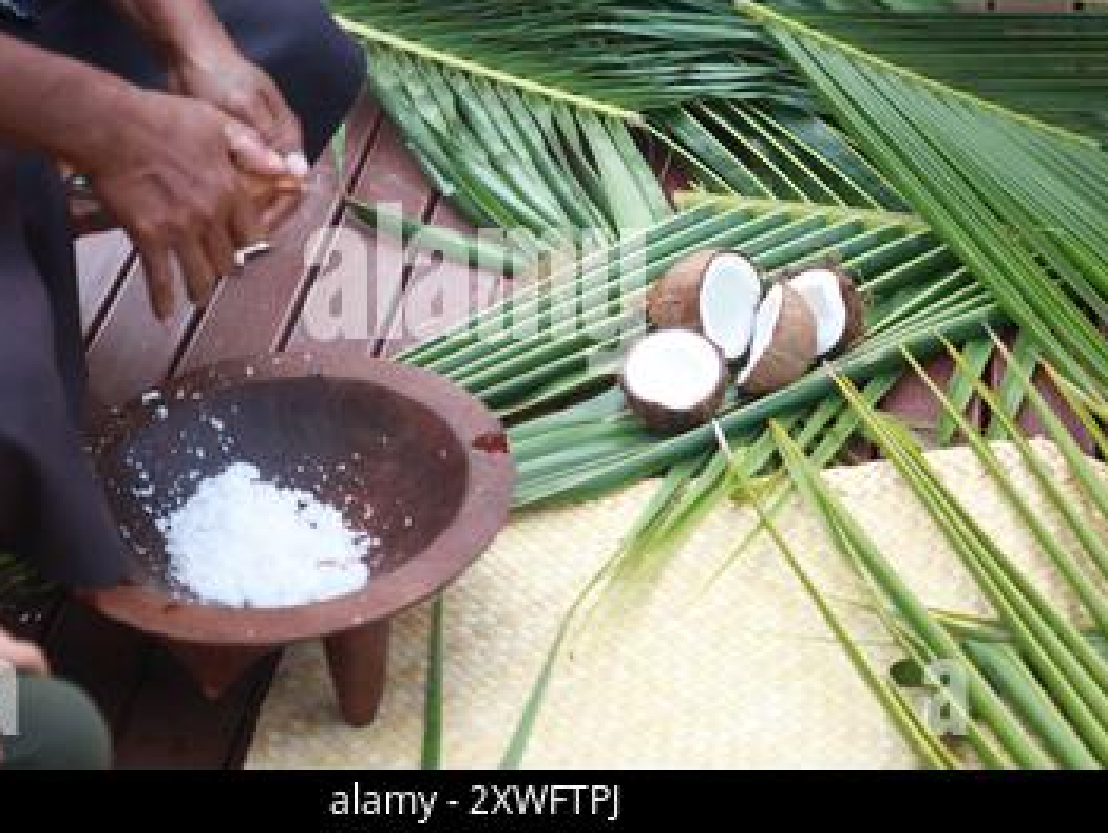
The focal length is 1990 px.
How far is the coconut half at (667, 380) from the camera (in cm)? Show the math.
Edges: (619, 380), (728, 380)
Physical size ≈ 10.7 cm
Size in the image = 728 - 619 = 109 px
Distance = focal length · physical size / size in the image = 1990 · 10.7 / 109 = 195.3 cm
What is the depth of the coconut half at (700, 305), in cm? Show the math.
Edges: (650, 287), (753, 333)
Physical size ≈ 11.7 cm
Size in the image = √((753 - 650)² + (333 - 287)²) = 113 px
Distance = focal length · physical size / size in the image = 1990 · 11.7 / 113 = 206.0 cm
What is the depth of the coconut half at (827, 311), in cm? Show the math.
Edges: (811, 266), (844, 349)
Physical size ≈ 9.2 cm
Size in the image = √((844 - 811)² + (349 - 266)²) = 89 px
Distance = focal length · physical size / size in the image = 1990 · 9.2 / 89 = 205.7 cm
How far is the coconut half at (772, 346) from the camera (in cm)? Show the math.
Edges: (787, 282), (750, 397)
Physical size ≈ 12.0 cm
Size in the image = √((787 - 750)² + (397 - 282)²) = 121 px
Distance = focal length · physical size / size in the image = 1990 · 12.0 / 121 = 197.4 cm
